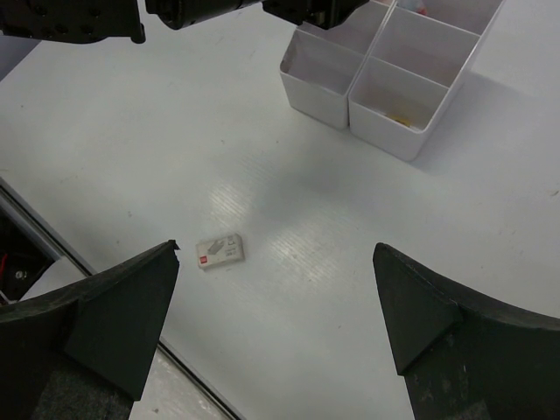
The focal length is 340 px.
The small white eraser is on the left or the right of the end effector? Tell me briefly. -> Left for the small white eraser.
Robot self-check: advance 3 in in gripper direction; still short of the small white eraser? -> Yes
